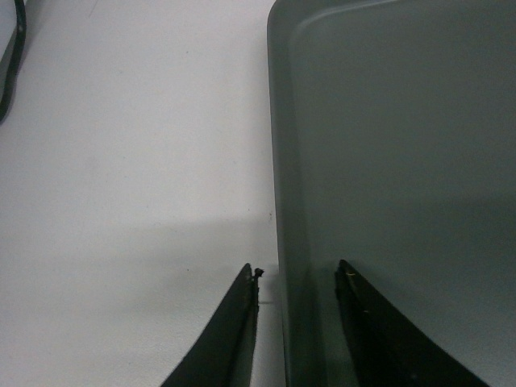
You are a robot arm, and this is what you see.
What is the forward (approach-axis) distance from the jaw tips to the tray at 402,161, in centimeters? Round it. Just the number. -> 3
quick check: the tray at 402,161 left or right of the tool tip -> right
